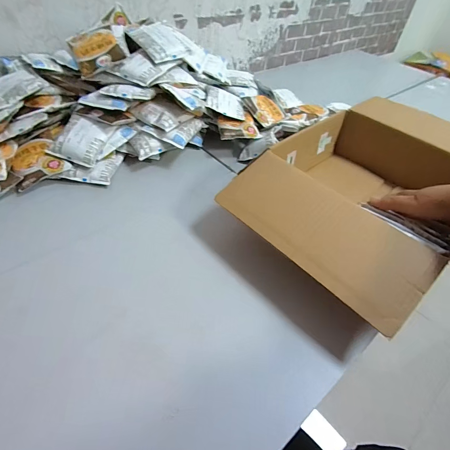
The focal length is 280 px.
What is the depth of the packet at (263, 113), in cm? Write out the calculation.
Opposite edges: (247, 96), (270, 127)
True size ≈ 9.4 cm
Size in pixels = √((270 - 247)² + (127 - 96)²) = 39 px
Depth = focal length × true size / size in pixels = 280 × 9.4 / 39 = 67.5 cm
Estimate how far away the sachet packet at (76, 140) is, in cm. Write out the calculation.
Opposite edges: (92, 119), (69, 161)
True size ≈ 9.4 cm
Size in pixels = √((92 - 69)² + (161 - 119)²) = 48 px
Depth = focal length × true size / size in pixels = 280 × 9.4 / 48 = 54.8 cm
